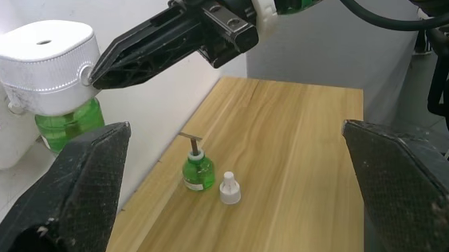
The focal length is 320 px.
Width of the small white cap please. 2.6 cm
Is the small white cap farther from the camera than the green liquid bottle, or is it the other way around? the small white cap
